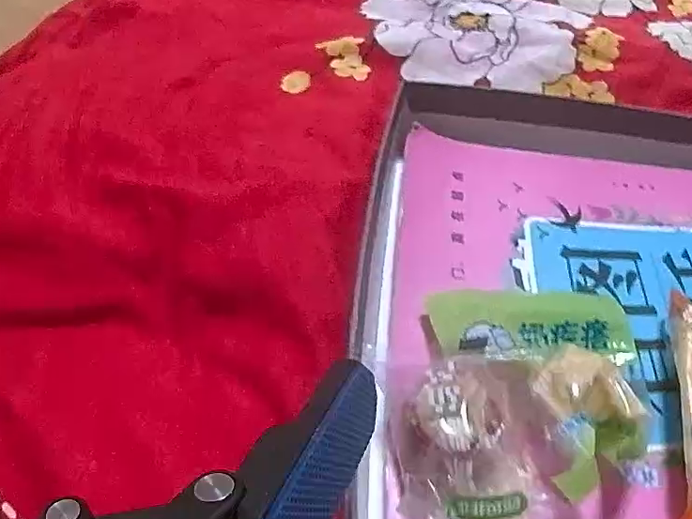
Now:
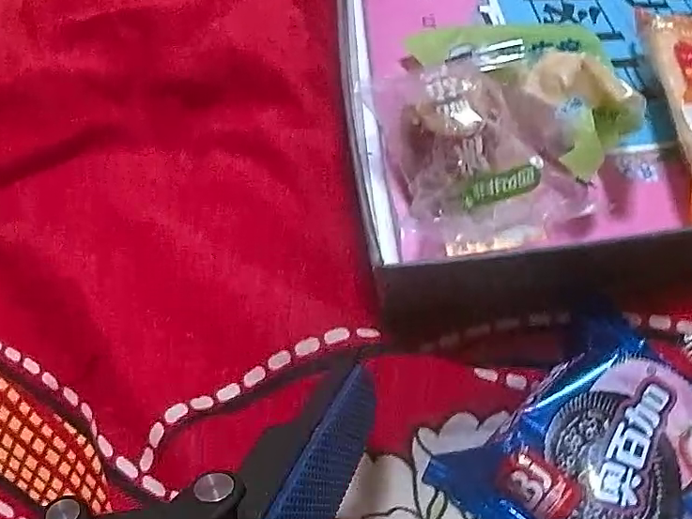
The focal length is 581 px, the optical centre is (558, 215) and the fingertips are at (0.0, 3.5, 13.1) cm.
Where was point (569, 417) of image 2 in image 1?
out of view
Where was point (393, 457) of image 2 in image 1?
out of view
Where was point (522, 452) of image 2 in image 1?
out of view
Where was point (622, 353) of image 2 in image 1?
out of view
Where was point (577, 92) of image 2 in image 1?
[585, 406]
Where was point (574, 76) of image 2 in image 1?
[585, 388]
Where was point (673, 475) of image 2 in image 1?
out of view
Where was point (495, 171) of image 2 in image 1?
[481, 494]
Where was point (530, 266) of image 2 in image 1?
out of view
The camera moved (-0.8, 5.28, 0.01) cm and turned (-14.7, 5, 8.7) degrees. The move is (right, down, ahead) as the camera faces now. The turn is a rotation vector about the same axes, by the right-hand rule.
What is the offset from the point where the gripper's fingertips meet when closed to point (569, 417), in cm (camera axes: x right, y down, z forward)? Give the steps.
Same point in image 1: out of view, so can't triangulate
Depth by eye: about 13.7 cm
Right of the camera: about 0.3 cm
Down from the camera: about 5.0 cm
From the fingertips = (right, down, depth) - fingertips = (0.3, 5.0, 13.7) - (0.0, 3.5, 13.1) = (0.3, 1.5, 0.6) cm
Between the fingers? maybe
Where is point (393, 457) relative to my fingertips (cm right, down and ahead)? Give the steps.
Same point in image 1: out of view, so can't triangulate
Depth by eye: about 13.3 cm
Right of the camera: about -4.1 cm
Down from the camera: about 6.1 cm
From the fingertips = (right, down, depth) - fingertips = (-4.1, 6.1, 13.3) - (0.0, 3.5, 13.1) = (-4.1, 2.6, 0.2) cm
Between the fingers? no
